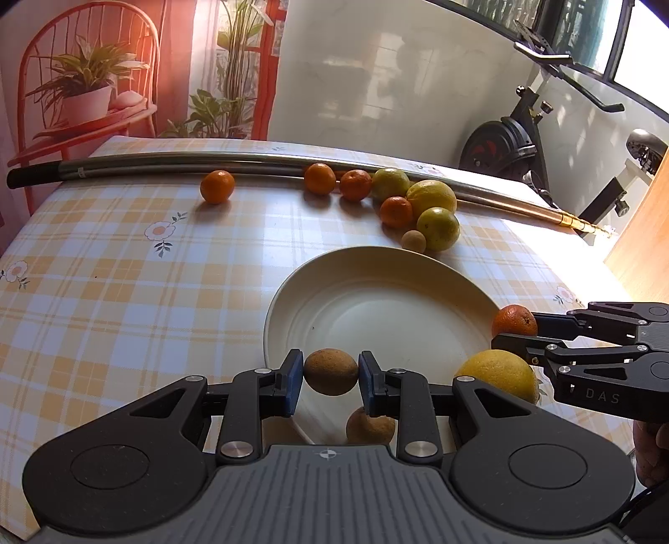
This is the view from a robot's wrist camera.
### Which is at a greater distance from the camera, the exercise bike seen at (514, 147) or the small brown fruit seen at (330, 371)?
The exercise bike.

### Which is at a greater distance from the camera, the cream plate seen at (376, 293) or the point at (344, 199)?
The point at (344, 199).

### Which is at a greater distance from the camera, the point at (345, 219) or the point at (433, 82)?
The point at (433, 82).

### Which is at a greater distance from the camera, the point at (486, 201) or the long metal pole seen at (167, 163)?
The point at (486, 201).

### Which is at a greater distance from the camera, the lone orange seen at (218, 187) or the checked tablecloth seen at (126, 293)?
The lone orange.

### Which is at a greater distance from the camera, the point at (144, 347) or the point at (557, 153)?
The point at (557, 153).

